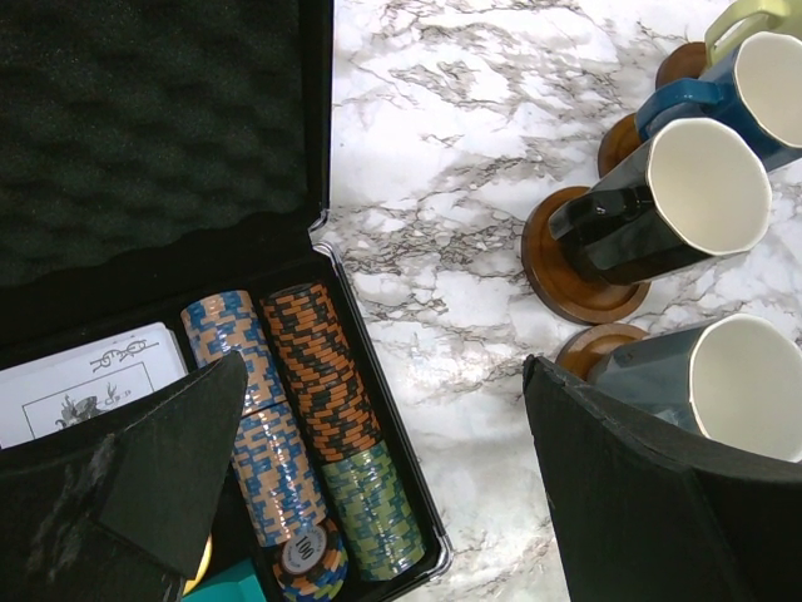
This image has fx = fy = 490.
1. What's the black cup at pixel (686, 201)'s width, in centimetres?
7.0
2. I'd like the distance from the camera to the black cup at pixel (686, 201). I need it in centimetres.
27.5
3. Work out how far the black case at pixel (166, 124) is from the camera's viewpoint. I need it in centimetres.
20.5
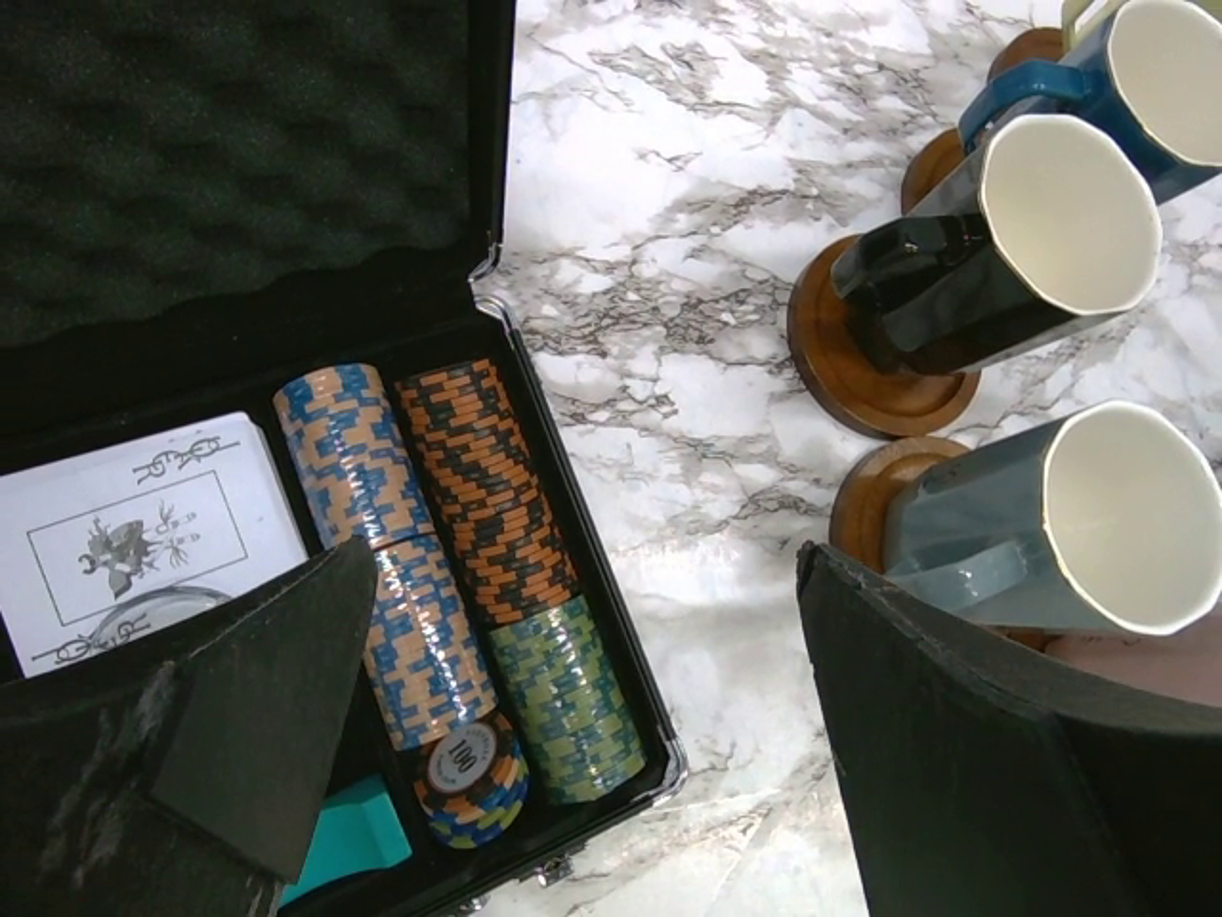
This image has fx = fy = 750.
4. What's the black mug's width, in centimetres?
7.4
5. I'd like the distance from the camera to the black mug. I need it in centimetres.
27.7
